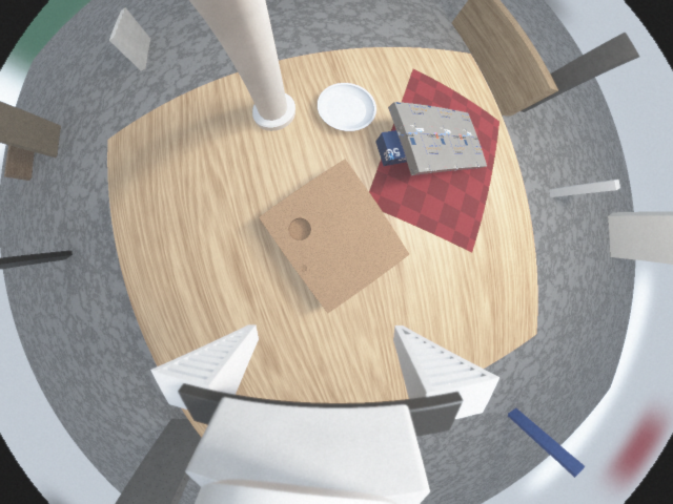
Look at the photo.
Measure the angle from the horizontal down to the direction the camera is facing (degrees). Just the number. 83
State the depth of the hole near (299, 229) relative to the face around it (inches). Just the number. 0.6
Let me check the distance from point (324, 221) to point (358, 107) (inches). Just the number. 10.5
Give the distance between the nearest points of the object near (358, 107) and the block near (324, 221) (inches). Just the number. 2.9
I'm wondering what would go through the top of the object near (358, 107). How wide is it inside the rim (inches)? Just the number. 4.5
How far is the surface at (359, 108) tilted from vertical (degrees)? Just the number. 89
